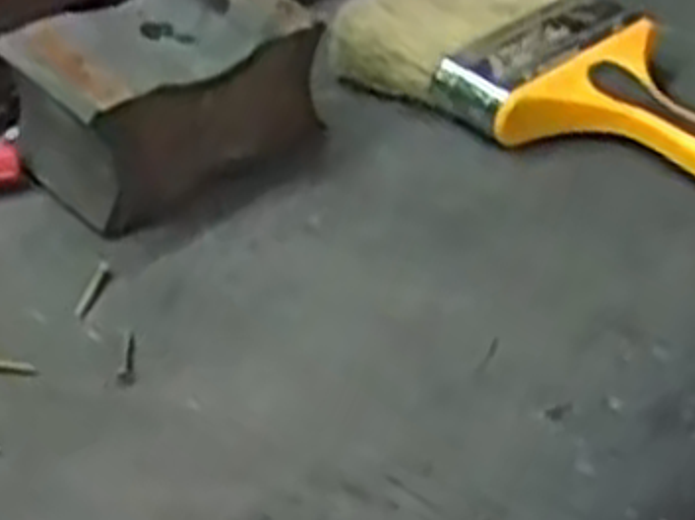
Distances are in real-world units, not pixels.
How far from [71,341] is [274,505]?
100 mm

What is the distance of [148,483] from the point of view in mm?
440

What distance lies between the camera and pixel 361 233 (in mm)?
546

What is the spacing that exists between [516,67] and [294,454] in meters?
0.23

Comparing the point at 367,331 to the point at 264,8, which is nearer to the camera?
the point at 367,331

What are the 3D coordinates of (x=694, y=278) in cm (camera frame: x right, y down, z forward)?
(12.3, 0.7, 51.3)

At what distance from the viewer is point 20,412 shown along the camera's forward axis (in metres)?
0.46

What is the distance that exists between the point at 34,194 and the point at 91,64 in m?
0.06

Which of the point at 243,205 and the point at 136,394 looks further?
the point at 243,205

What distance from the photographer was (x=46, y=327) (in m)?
0.49

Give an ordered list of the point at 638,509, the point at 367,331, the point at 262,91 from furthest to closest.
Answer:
1. the point at 262,91
2. the point at 367,331
3. the point at 638,509

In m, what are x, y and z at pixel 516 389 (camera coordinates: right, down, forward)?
(0.056, 0.043, 0.477)

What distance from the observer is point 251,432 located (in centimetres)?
45.5

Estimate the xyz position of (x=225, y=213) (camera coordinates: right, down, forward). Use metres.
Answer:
(-0.046, -0.017, 0.549)

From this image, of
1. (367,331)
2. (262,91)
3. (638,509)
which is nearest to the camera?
(638,509)

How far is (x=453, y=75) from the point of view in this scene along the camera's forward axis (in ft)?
1.92

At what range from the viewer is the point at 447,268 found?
519 millimetres

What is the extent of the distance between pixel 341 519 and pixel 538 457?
0.223 feet

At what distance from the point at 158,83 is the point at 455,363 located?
14.5 cm

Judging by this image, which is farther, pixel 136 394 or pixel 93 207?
pixel 93 207

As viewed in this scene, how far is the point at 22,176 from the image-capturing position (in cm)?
55.7

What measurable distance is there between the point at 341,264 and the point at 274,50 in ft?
0.28

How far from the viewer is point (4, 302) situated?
50.3 cm
